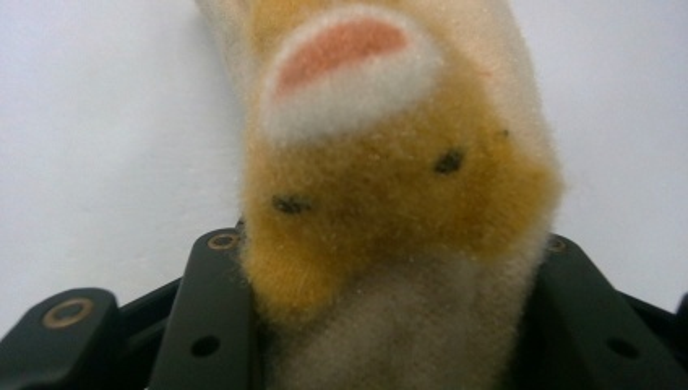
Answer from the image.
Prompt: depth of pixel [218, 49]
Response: 12.8 cm

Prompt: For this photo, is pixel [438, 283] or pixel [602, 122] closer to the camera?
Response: pixel [438, 283]

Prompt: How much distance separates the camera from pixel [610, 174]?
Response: 13.0 cm

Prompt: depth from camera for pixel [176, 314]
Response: 6.1 cm

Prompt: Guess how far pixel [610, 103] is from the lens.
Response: 13.6 cm

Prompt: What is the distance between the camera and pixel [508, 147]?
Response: 6.2 cm

